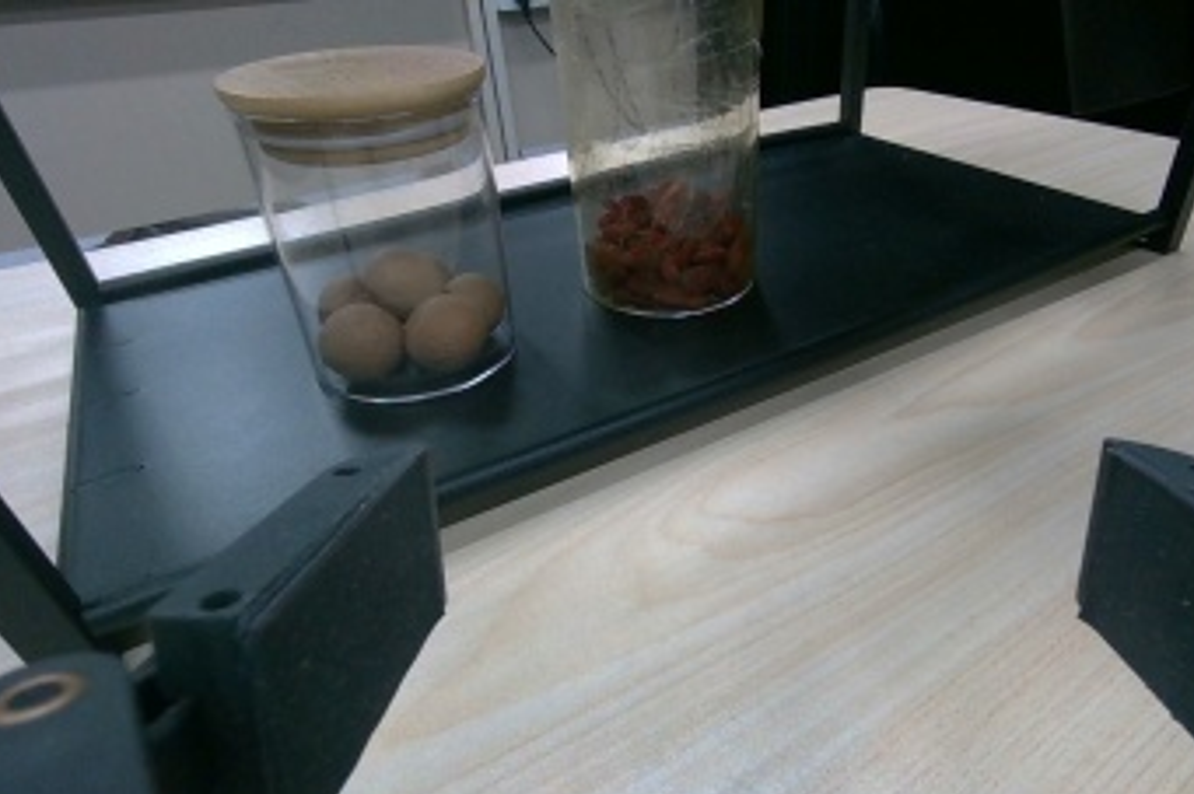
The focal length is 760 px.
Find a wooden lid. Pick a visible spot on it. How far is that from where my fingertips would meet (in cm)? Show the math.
Where the fingertips would meet: at (764, 470), depth ≈ 11.4 cm
Wooden lid: at (362, 82), depth ≈ 19.0 cm
Ahead = object depth − fingertip depth = 19.0 − 11.4 = 7.6 cm
Right of the fingertips ≈ -9.4 cm
Down from the fingertips ≈ -9.3 cm
Straight-line distance = √(ahead² + right² + down²) = √(7.6² + (-9.4)² + (-9.3)²) = 15.3 cm
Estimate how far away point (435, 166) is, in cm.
19.6
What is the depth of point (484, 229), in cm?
21.7
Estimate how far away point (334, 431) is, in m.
0.214
